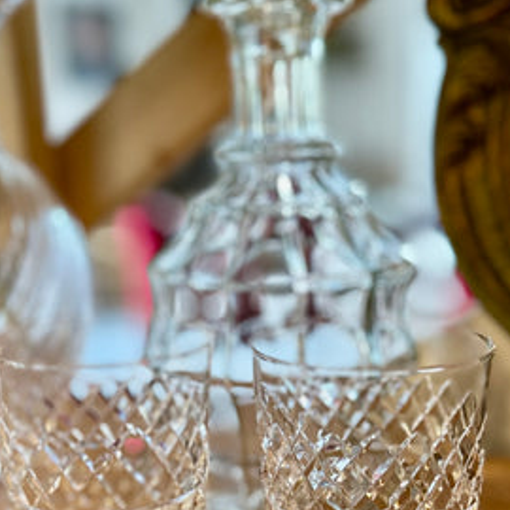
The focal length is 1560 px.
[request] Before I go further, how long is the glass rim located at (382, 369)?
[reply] 7.3 centimeters
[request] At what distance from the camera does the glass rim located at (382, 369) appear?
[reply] 51.1 centimeters
